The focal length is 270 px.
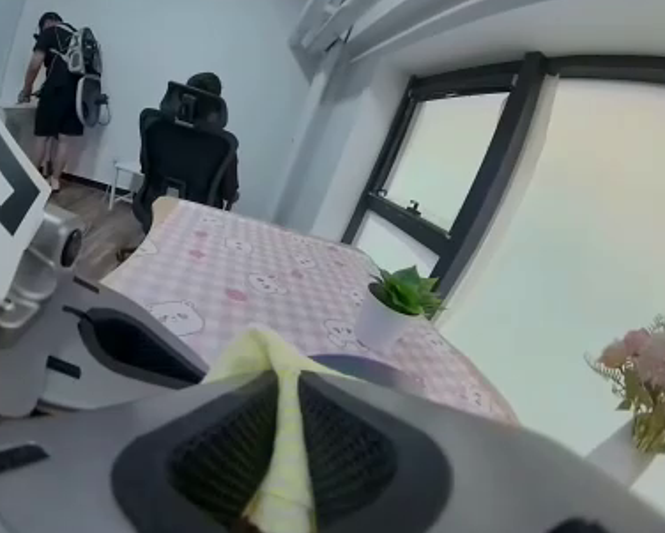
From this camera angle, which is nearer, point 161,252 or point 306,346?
point 306,346

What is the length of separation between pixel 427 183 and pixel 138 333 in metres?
1.55

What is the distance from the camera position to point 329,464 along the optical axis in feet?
0.28

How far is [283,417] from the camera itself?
0.343 ft

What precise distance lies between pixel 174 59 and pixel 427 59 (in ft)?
7.24

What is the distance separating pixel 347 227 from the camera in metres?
1.96

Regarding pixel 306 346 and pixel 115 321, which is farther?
pixel 306 346

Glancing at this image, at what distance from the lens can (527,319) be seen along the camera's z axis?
33.03 inches

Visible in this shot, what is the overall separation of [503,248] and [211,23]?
288.4cm

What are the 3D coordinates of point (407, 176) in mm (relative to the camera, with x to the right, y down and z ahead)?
(480, -554, 1609)

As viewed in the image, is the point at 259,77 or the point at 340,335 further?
the point at 259,77

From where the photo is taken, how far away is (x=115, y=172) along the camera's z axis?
178.7 centimetres

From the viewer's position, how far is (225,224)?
75.5cm

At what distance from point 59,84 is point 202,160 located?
1993 millimetres

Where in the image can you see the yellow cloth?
(262, 365)

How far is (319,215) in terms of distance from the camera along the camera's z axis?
1.85m

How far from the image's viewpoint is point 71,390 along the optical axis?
0.196 feet

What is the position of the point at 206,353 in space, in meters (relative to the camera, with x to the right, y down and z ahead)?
(-0.165, 0.119, 0.325)
